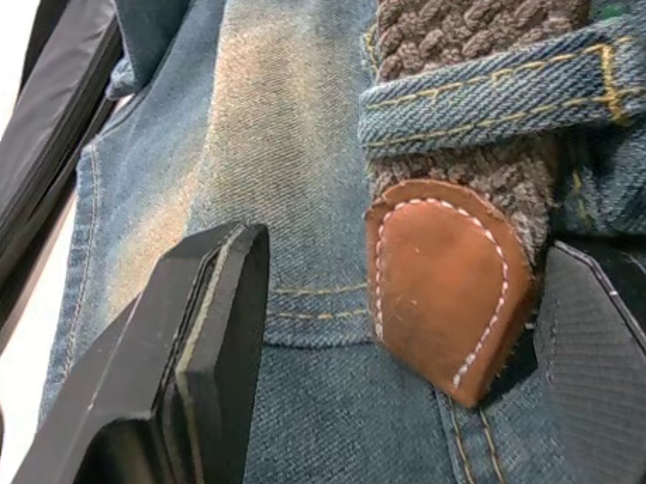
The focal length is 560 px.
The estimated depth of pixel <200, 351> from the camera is 6.5 centimetres.
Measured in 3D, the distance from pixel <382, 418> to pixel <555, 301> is 4.1 centimetres.
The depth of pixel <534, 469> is 9.0 centimetres.
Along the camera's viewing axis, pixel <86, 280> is 21.0 centimetres out.
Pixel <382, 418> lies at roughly 10.6 centimetres from the camera.
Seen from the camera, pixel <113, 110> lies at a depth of 27.4 centimetres.
